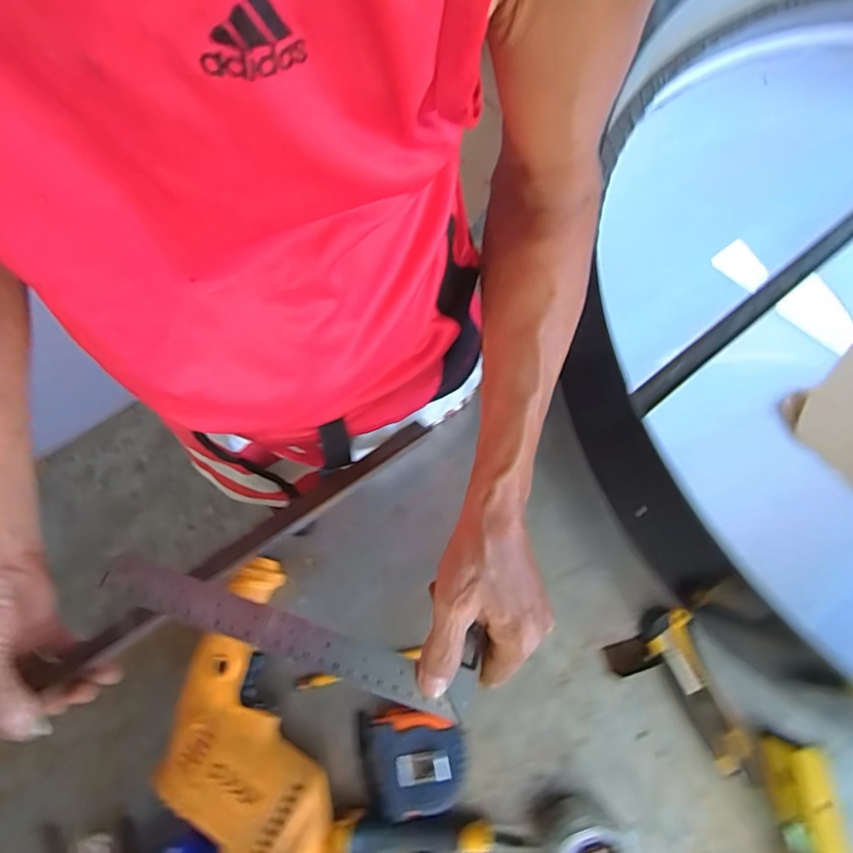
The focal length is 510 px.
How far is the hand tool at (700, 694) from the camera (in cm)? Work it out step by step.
Edges: (648, 613), (730, 776)
Real size parallel to the image plane: about 16.7 cm
Size in pixels = sqrt((730 - 648)^2 + (776 - 613)^2) = 182 px
Distance from the camera = focal length * real size / size in pixels = 510 * 16.7 / 182 = 46.8 cm
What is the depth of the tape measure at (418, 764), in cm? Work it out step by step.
Edges: (398, 705), (398, 822)
Real size parallel to the image plane: about 10.1 cm
Size in pixels = 822 - 705 = 117 px
Distance from the camera = focal length * real size / size in pixels = 510 * 10.1 / 117 = 44.0 cm
